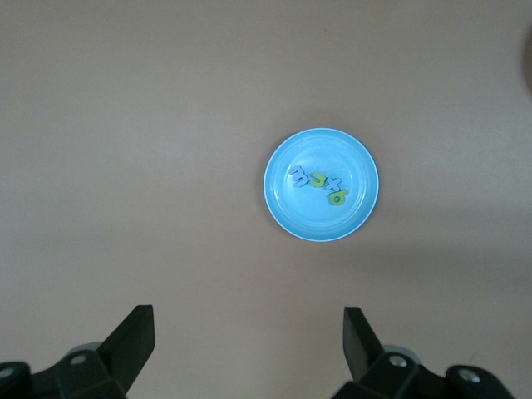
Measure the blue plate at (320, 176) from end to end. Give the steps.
Real span ≈ 20.0 cm
Edges: (263, 184), (378, 184)
Span in the image = 378 - 263 = 115 px
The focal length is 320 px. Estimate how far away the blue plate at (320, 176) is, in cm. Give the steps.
Depth = focal length * real span / span in the image = 320 * 20.0 / 115 = 55.7 cm
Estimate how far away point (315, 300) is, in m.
0.61
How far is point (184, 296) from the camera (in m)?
0.63
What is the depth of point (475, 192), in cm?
56.8
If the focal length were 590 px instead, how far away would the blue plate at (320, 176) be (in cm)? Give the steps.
Depth = focal length * real span / span in the image = 590 * 20.0 / 115 = 102.6 cm
